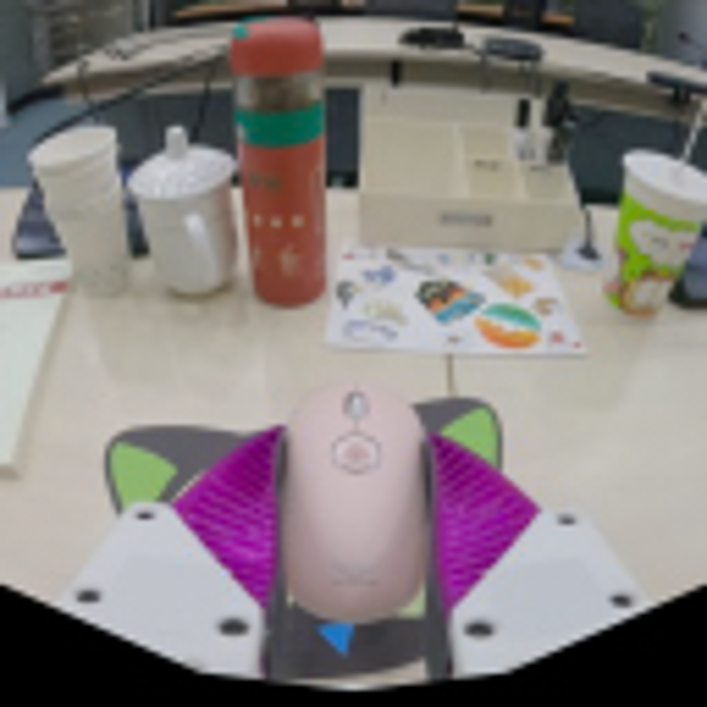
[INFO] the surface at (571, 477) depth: 11.1 inches
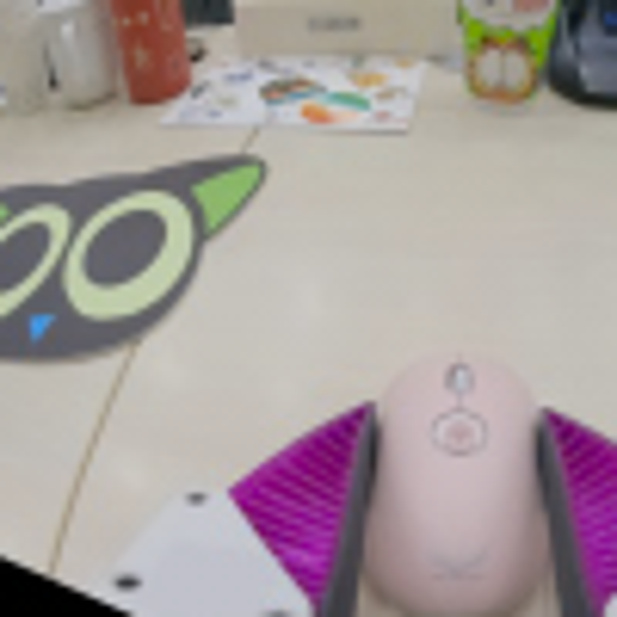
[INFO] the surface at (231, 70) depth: 18.9 inches
